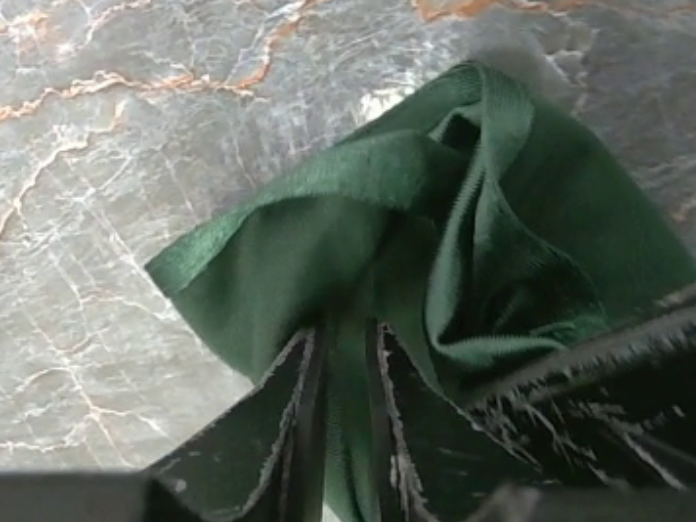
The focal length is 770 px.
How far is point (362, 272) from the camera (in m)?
0.139
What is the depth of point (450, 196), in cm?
13.3
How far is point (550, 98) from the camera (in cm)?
14.3
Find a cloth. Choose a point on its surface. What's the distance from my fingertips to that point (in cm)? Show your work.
Where the fingertips would meet: pixel (344, 343), depth: about 14.9 cm
Cloth: pixel (474, 223), depth: about 12.7 cm
Forward = object depth - fingertip depth = 12.7 - 14.9 = -2.2 cm
Right of the fingertips: about 2.2 cm
Down from the fingertips: about -2.2 cm
Straight-line distance = sqrt(forward^2 + right^2 + down^2) = sqrt((-2.2)^2 + 2.2^2 + (-2.2)^2) = 3.8 cm
